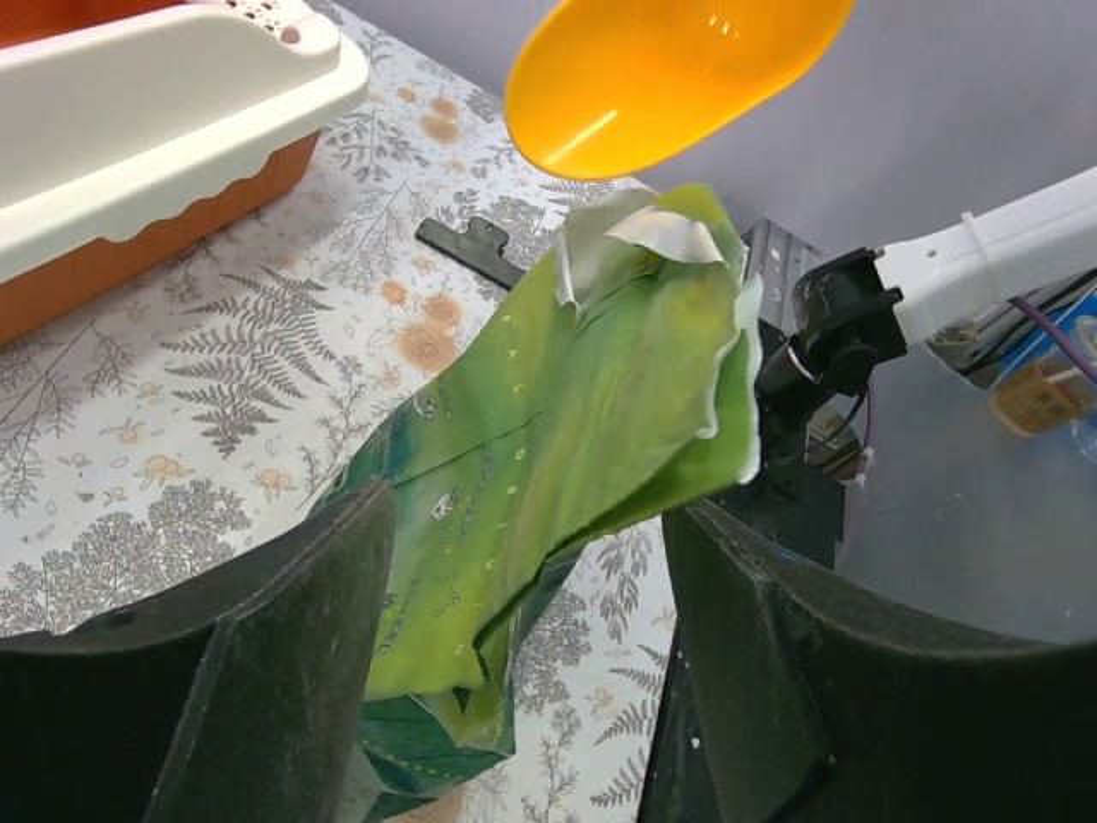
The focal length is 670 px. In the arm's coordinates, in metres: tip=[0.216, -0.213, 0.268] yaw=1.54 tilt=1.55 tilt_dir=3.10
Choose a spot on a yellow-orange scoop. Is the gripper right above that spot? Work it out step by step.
Yellow-orange scoop: pixel (619, 84)
Spot straight below the gripper: (528, 499)
Gap right in the image ~ 0.016 m
Gap up in the image ~ 0.137 m
Image right, in the arm's axes = (cos(yaw), sin(yaw)) = (cos(1.54), sin(1.54)) = (0.031, 1.000)
Image up, in the arm's axes = (-sin(yaw), cos(yaw)) = (-1.000, 0.031)
Move = gap right * image right + gap up * image up = 0.016 * (0.031, 1.000) + 0.137 * (-1.000, 0.031) = (-0.137, 0.020) m
Goal = tip + move = (0.216, -0.213) + (-0.137, 0.020) = (0.079, -0.193) m
Distance to move = sqrt((-0.137)**2 + 0.020**2) = 0.138 m
Lined up (within 0.02 m)? 0.138 >= 0.02, so no
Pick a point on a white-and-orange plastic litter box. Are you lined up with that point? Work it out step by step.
White-and-orange plastic litter box: pixel (161, 119)
Spot straight below the gripper: (528, 499)
Gap right in the image ~ -0.163 m
Gap up in the image ~ 0.256 m
Image right, in the arm's axes = (cos(yaw), sin(yaw)) = (cos(1.54), sin(1.54)) = (0.031, 1.000)
Image up, in the arm's axes = (-sin(yaw), cos(yaw)) = (-1.000, 0.031)
Move = gap right * image right + gap up * image up = -0.163 * (0.031, 1.000) + 0.256 * (-1.000, 0.031) = (-0.261, -0.155) m
Goal = tip + move = (0.216, -0.213) + (-0.261, -0.155) = (-0.045, -0.368) m
Distance to move = sqrt((-0.261)**2 + (-0.155)**2) = 0.304 m
Lined up (within 0.02 m)? 0.304 >= 0.02, so no
